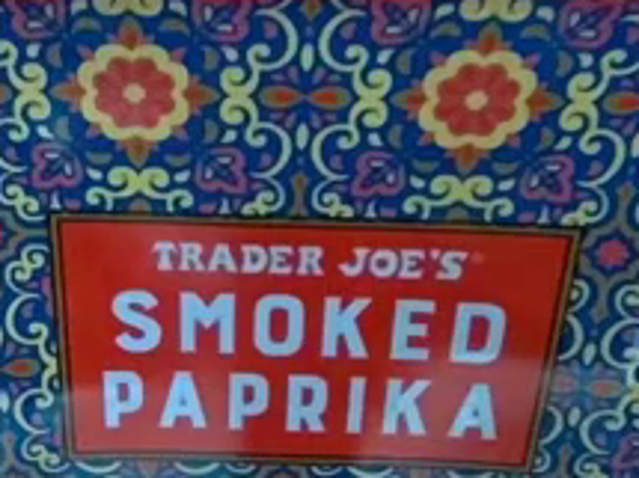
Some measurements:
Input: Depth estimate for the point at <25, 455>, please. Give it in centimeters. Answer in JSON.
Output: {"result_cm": 7.3}
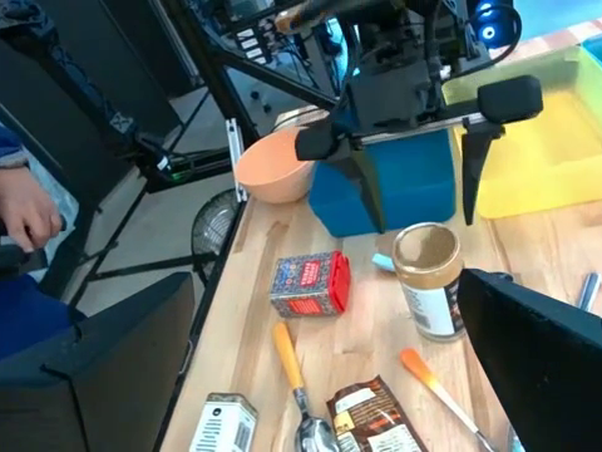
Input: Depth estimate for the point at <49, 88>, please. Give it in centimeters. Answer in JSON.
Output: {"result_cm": 287.4}
